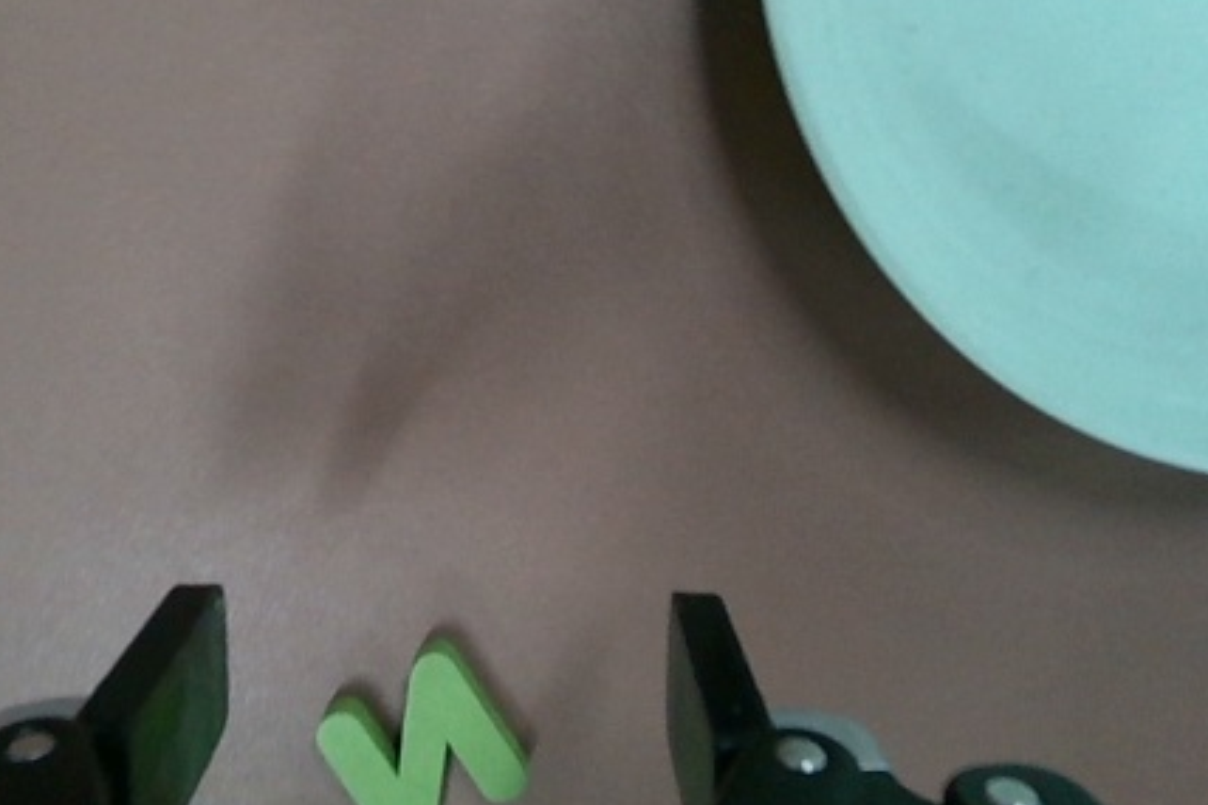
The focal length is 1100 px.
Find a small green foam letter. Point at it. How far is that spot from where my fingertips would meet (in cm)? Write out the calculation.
Where the fingertips would meet: pixel (445, 671), depth ≈ 16.4 cm
Small green foam letter: pixel (453, 718), depth ≈ 20.6 cm
Ahead = object depth - fingertip depth = 20.6 - 16.4 = 4.2 cm
Right of the fingertips ≈ -0.1 cm
Down from the fingertips ≈ 2.5 cm
Distance = sqrt(ahead^2 + right^2 + down^2) = sqrt(4.2^2 + (-0.1)^2 + 2.5^2) = 4.9 cm
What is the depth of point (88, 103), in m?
0.21
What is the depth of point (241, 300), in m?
0.21
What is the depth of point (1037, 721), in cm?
21.9
